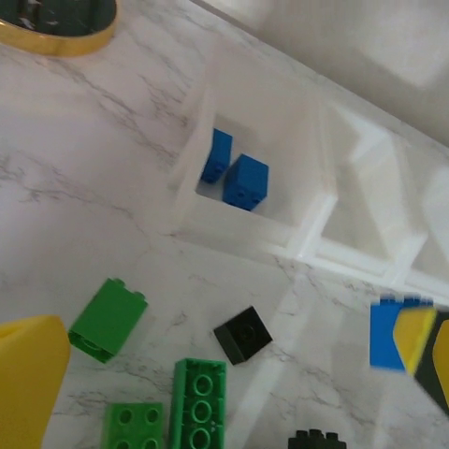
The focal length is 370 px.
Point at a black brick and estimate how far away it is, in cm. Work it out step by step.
Location: (243, 333)
Edge pixels: (224, 349), (263, 323)
Size in pixels = sqrt((263 - 224)^2 + (349 - 323)^2) = 47 px
Actual size ≈ 3.6 cm
Distance from the camera = focal length * actual size / size in pixels = 370 * 3.6 / 47 = 28.3 cm
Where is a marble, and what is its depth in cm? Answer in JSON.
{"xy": [61, 188], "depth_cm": 27.8}
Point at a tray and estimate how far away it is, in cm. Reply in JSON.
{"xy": [324, 201], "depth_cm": 31.5}
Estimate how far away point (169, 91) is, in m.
0.388
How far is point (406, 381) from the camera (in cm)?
37.3
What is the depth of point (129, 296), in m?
0.235
